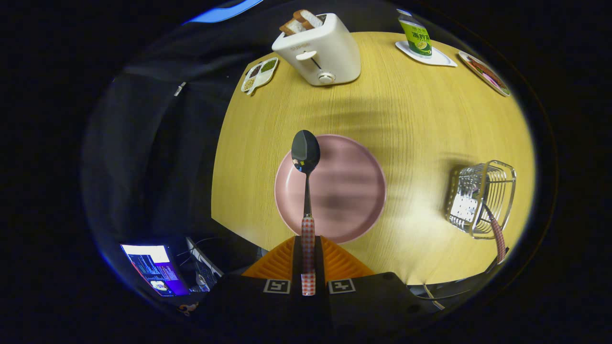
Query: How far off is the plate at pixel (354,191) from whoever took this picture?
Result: The camera's distance to the plate at pixel (354,191) comes out to 25.0 cm.
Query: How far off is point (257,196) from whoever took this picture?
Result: The camera's distance to point (257,196) comes out to 36.8 cm.
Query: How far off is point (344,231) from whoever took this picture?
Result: The camera's distance to point (344,231) comes out to 24.7 cm.
